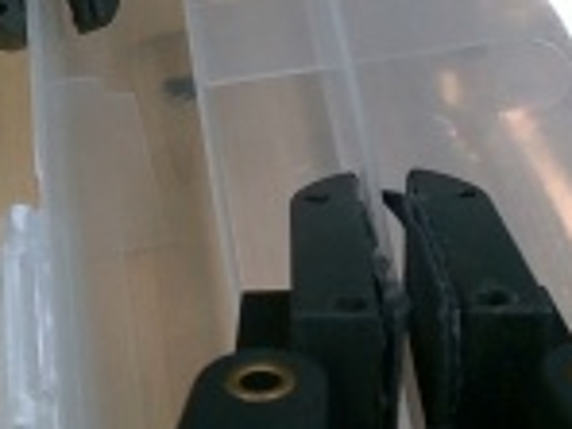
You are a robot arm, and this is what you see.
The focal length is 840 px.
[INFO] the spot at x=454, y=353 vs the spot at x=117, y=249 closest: the spot at x=454, y=353
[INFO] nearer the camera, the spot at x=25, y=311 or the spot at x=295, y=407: the spot at x=295, y=407
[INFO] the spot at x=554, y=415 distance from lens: 6.7 centimeters
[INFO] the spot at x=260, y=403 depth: 6.7 centimeters
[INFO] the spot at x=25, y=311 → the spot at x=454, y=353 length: 12.6 centimeters
